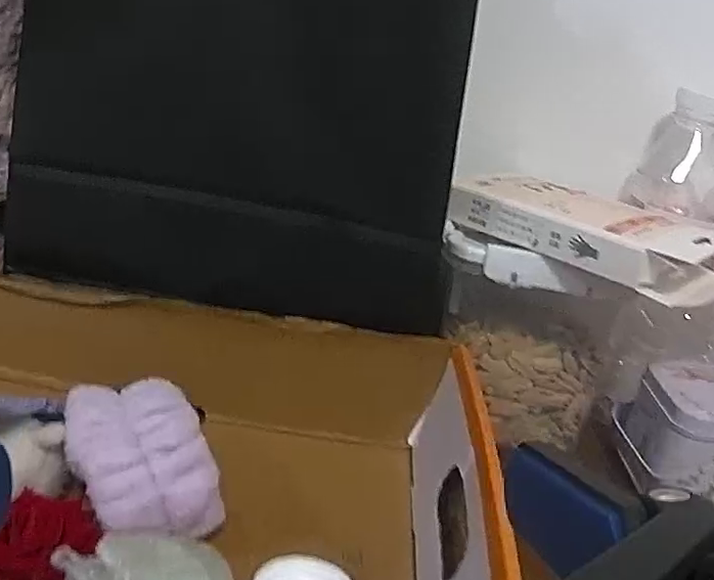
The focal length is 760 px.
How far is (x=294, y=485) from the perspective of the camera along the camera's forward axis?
1.258 ft

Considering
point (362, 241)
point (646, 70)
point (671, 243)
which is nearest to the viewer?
point (671, 243)

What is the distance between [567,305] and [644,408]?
87mm

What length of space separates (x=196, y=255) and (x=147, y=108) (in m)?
0.09

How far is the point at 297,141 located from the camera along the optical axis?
0.39 metres

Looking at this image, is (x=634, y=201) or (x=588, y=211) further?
(x=634, y=201)

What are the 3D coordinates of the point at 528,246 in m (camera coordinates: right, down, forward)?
(0.090, -0.023, 0.394)

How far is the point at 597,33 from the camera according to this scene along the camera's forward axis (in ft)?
1.51

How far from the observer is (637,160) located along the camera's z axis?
48.5 cm

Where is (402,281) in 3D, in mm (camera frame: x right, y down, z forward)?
(24, -4, 400)

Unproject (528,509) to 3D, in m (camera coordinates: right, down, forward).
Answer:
(0.031, 0.039, 0.130)

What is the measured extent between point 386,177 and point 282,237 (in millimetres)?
65

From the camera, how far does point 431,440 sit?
0.40 metres

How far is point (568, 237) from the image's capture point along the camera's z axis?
378 millimetres

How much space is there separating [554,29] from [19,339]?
0.38 m

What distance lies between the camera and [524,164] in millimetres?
494

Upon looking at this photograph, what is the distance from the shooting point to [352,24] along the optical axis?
0.36 meters

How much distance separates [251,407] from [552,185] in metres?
0.23

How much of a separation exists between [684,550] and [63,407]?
31.4cm

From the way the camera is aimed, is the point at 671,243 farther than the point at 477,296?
No

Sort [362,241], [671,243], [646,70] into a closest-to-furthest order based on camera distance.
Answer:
[671,243]
[362,241]
[646,70]

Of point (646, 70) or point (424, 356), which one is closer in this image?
point (424, 356)

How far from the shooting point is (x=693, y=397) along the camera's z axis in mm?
407
